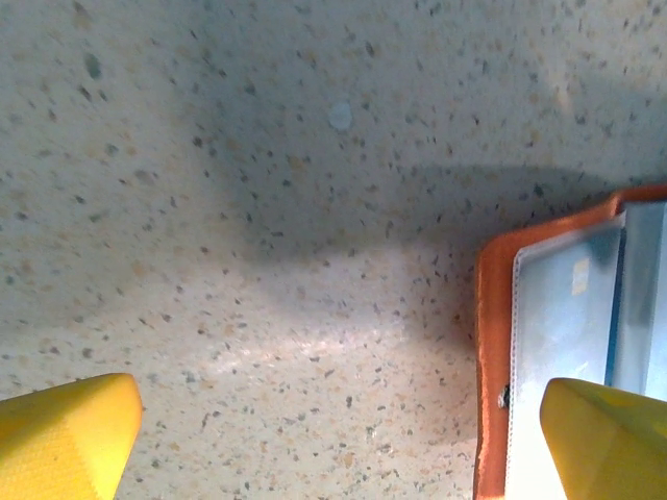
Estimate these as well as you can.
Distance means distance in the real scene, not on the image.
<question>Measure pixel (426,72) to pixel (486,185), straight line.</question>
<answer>approx. 1.6 inches</answer>
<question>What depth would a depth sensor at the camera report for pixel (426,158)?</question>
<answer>approx. 4.9 inches</answer>
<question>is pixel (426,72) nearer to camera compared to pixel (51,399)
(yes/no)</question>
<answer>no</answer>
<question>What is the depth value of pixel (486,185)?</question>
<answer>approx. 5.2 inches</answer>
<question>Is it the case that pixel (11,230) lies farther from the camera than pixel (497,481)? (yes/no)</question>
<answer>no</answer>
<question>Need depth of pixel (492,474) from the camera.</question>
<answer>approx. 4.9 inches</answer>
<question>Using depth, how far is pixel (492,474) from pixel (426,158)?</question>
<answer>approx. 3.9 inches</answer>
